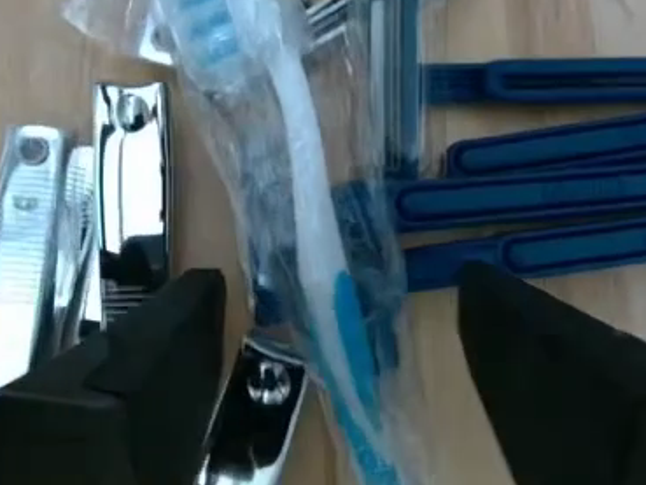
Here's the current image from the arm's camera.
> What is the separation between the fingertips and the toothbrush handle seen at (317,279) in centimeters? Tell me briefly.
My estimate: 0.7 centimeters.
